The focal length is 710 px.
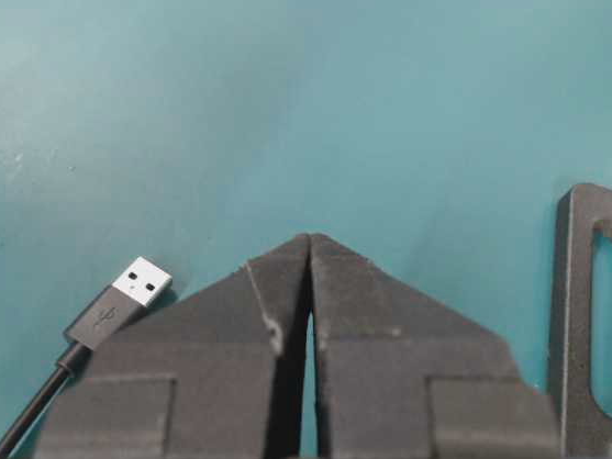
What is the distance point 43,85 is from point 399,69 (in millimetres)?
113

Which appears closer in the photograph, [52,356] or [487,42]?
[52,356]

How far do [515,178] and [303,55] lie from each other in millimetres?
80

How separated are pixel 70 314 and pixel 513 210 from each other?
134mm

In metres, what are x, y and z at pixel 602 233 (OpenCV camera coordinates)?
(0.093, 0.001, 0.223)

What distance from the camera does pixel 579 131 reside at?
0.241 metres

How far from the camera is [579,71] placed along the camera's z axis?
0.256 metres

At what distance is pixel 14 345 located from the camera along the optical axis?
0.181 metres

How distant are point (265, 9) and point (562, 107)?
10.7cm

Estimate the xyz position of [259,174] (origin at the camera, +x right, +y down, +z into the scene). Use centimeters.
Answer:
(-1.4, -1.7, 21.3)

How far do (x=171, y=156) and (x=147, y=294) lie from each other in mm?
47

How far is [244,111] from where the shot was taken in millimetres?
222

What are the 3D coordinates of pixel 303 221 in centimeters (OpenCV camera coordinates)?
(-0.1, -0.2, 20.9)

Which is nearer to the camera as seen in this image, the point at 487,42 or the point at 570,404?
the point at 570,404

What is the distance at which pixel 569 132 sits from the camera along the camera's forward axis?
241 mm

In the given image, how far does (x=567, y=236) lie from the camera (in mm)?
213

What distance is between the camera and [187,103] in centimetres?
22.0

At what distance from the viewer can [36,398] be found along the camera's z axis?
0.168 metres

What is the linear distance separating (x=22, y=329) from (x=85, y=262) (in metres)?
0.023

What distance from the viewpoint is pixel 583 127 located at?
0.242 meters
